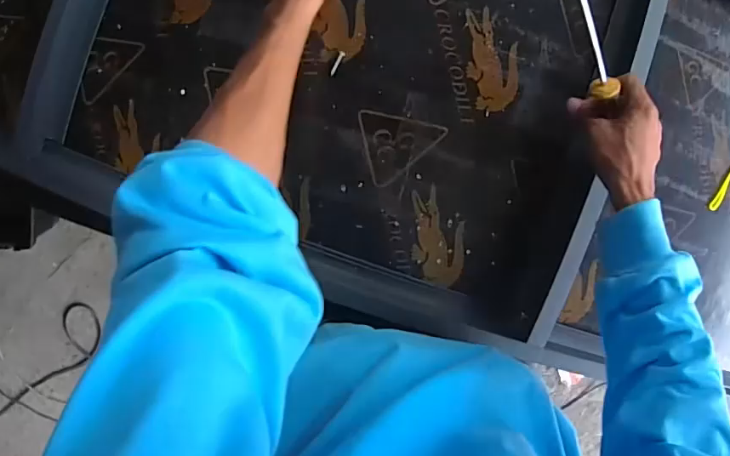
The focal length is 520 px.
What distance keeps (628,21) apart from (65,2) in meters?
0.611

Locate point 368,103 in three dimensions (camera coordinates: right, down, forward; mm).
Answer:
(3, -124, 516)

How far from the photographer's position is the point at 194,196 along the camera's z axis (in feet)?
0.841

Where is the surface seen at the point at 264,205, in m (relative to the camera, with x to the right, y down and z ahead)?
(-0.055, -0.012, 0.283)

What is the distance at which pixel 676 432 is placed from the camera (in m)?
0.311

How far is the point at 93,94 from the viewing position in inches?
19.76

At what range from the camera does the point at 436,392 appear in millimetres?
365

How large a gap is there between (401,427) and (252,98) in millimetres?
228

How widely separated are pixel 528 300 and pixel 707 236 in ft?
0.835

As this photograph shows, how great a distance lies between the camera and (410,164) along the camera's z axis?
529 mm

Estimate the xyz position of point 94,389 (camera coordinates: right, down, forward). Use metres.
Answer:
(-0.106, 0.064, 0.179)

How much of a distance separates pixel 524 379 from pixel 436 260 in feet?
0.524

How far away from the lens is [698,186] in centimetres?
53.9

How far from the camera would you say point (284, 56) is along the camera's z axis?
35.2cm

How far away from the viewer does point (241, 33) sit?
0.497 metres

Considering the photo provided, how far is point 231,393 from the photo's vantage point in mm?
221
